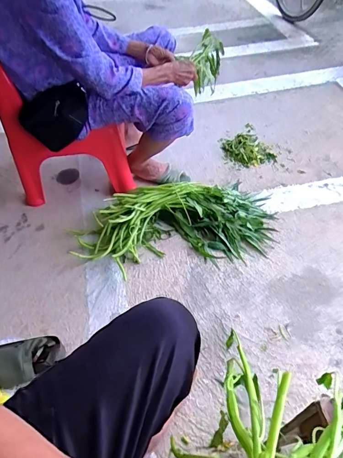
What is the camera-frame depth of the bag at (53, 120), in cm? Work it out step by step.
Edge pixels: (21, 126), (84, 91)
Actual size across the line of sight ≈ 21.4 cm
Size in pixels = √((84 - 21)² + (126 - 91)²) = 72 px
Focal length ≈ 340 px
Depth = focal length × actual size / size in pixels = 340 × 21.4 / 72 = 101.1 cm
